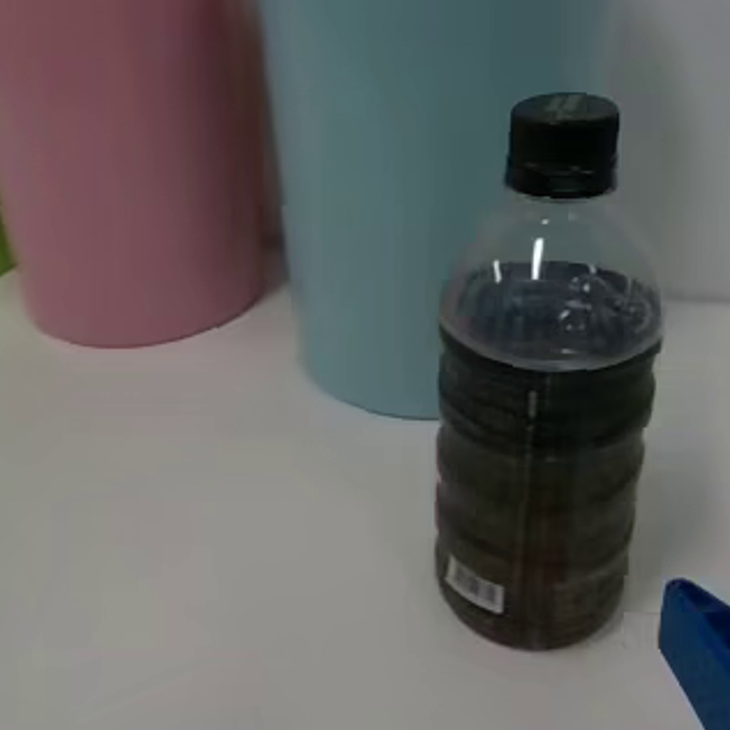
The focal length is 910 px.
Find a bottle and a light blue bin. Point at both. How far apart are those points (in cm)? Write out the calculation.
Bottle: at (553, 336), depth ≈ 25.6 cm
Light blue bin: at (396, 63), depth ≈ 35.1 cm
Gap across the image ≈ 11.4 cm
Depth gap = 35.1 − 25.6 = 9.5 cm
Distance = √(gap across the image² + depth gap²) = √(11.4² + 9.5²) = 14.8 cm
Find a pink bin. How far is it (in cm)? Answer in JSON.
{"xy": [114, 118], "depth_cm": 44.9}
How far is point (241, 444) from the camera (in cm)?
43.1
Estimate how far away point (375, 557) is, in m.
0.363
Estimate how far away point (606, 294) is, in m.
0.256
